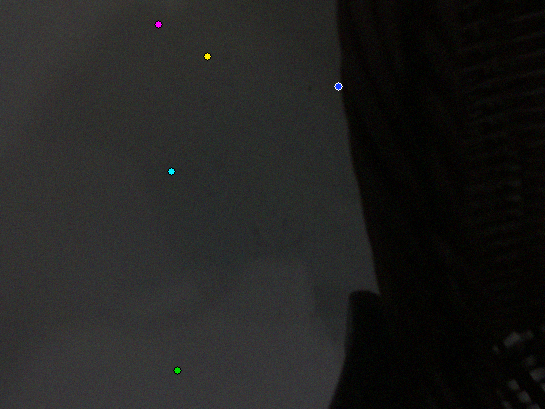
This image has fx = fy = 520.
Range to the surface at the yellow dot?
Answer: 16.4 cm
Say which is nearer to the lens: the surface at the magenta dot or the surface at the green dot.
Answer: the surface at the magenta dot
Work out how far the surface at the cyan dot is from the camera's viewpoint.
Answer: 17.4 cm
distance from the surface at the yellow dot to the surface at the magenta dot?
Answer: 1.7 cm
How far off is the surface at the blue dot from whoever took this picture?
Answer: 17.5 cm
